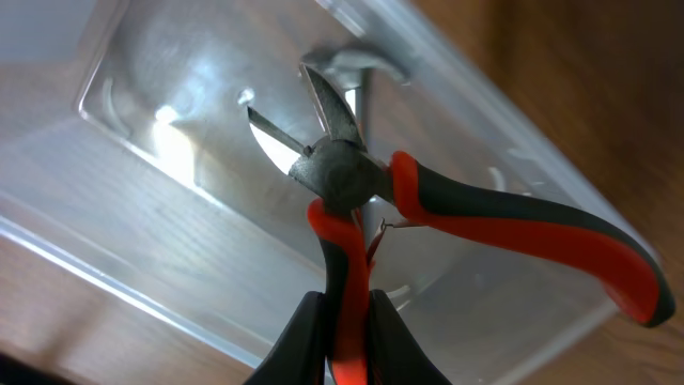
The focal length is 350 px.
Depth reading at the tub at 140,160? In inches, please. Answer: approximately 10 inches
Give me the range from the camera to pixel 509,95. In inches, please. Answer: approximately 9 inches
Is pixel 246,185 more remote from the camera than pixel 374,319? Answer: yes
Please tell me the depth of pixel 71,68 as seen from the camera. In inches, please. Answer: approximately 9 inches
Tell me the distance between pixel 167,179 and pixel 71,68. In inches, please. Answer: approximately 4 inches
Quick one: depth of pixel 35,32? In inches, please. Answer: approximately 8 inches
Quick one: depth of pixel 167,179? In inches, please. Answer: approximately 10 inches
